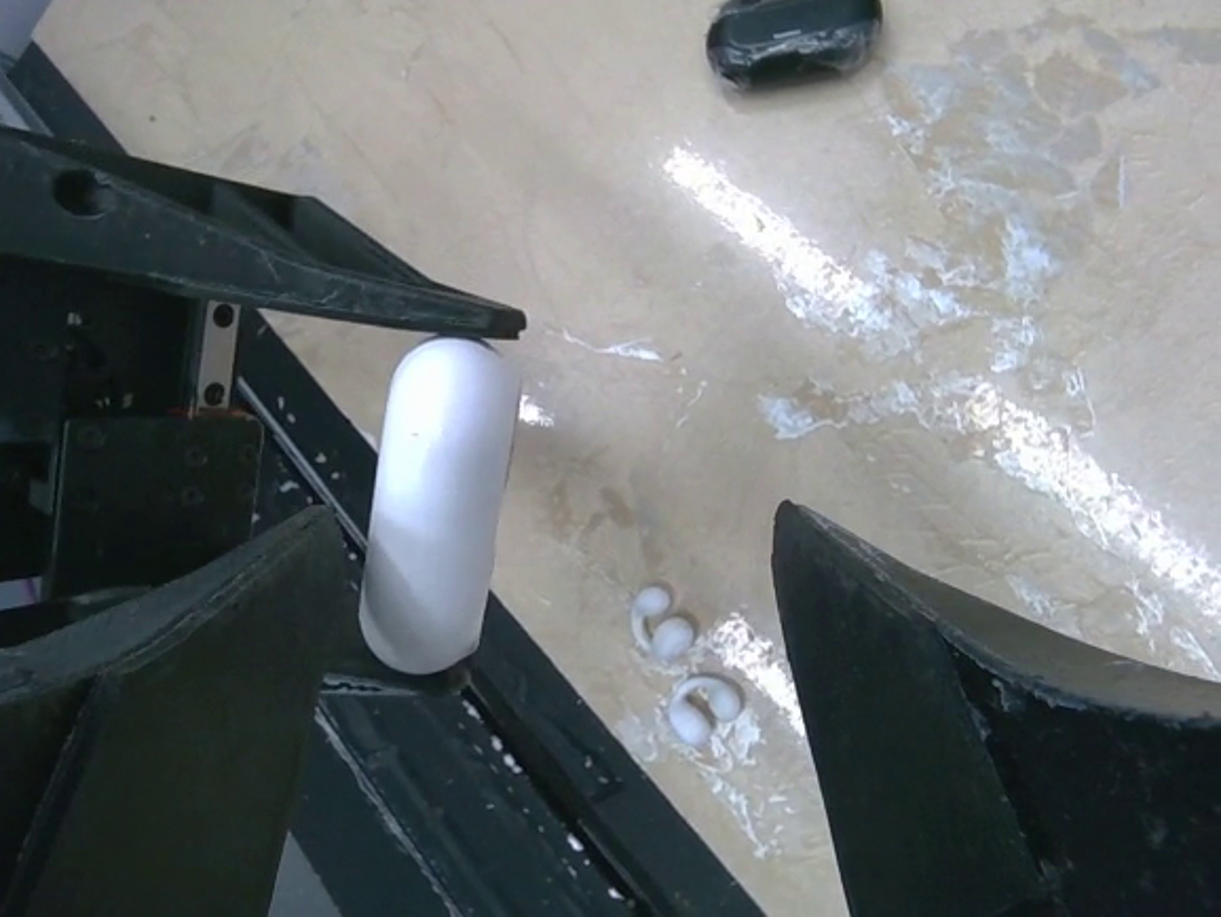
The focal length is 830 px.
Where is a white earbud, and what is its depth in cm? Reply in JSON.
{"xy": [668, 637], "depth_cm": 31.7}
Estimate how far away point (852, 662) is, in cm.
10.6
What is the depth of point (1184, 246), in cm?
27.6
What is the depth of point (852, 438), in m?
0.311
